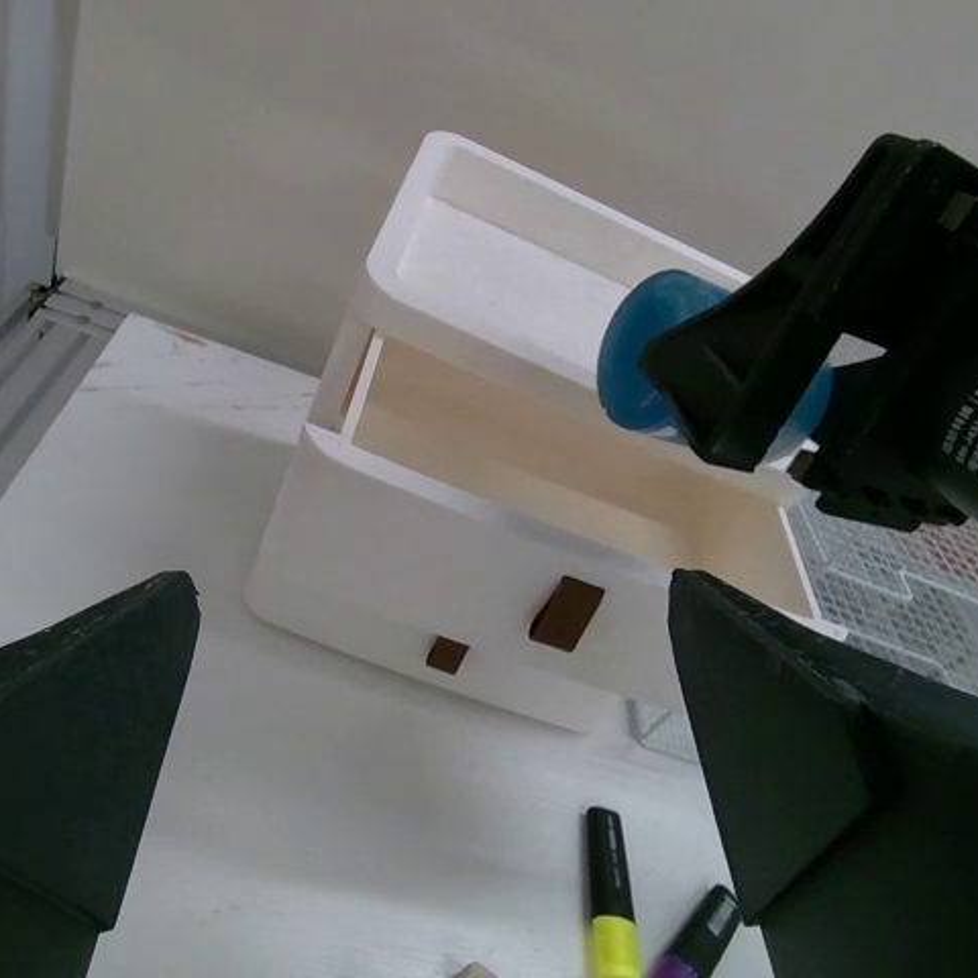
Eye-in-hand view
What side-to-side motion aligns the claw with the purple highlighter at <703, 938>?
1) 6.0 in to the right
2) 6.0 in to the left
1
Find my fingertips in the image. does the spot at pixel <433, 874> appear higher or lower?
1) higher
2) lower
2
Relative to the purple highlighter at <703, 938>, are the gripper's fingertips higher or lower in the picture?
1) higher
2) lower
1
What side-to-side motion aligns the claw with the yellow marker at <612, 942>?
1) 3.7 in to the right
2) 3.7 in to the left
1
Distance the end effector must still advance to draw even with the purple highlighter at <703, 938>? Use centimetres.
1.2 cm
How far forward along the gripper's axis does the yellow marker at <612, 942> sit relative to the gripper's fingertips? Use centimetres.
0.7 cm
